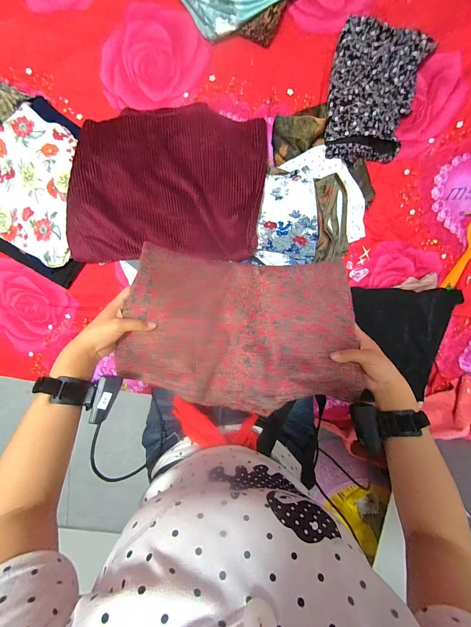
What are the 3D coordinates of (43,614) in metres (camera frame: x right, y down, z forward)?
(-0.147, 0.231, 0.188)

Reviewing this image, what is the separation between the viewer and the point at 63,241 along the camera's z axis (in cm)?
55.1

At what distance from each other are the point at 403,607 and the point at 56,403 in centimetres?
41.5

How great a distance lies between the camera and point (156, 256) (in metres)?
0.449

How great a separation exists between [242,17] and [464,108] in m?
0.520

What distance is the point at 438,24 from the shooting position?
1.693 ft

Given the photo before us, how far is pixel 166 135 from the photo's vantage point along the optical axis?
540 mm

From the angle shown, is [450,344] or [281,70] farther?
[450,344]

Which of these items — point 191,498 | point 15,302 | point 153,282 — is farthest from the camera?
point 15,302

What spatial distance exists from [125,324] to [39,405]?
146mm

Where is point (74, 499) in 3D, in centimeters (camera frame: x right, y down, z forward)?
(-81.8, 94.7, 124.3)

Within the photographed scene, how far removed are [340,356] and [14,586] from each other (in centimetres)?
42.7

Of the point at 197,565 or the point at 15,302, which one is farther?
the point at 15,302

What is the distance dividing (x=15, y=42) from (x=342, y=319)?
0.902m

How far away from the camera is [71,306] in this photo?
635 millimetres

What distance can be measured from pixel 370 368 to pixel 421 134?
58.5 centimetres

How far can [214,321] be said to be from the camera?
19.25 inches

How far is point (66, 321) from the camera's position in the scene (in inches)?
25.07

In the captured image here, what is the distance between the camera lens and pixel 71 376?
0.345 metres

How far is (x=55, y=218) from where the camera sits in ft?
1.766

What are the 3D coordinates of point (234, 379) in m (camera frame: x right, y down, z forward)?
(-0.001, 0.130, 0.478)

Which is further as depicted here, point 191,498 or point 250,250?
point 250,250

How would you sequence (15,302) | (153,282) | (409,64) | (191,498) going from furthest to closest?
(15,302) > (409,64) > (153,282) > (191,498)
